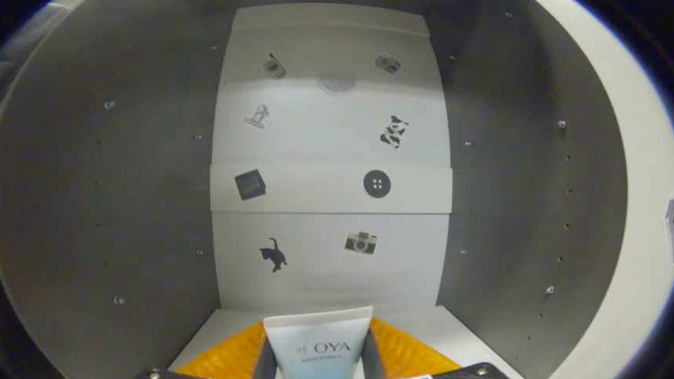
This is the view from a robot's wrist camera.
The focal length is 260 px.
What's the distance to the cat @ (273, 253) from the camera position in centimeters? 33.5 centimeters.
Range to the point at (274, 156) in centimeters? 34.3 centimeters.
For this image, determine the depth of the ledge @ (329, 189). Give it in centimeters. 34.7 centimeters.
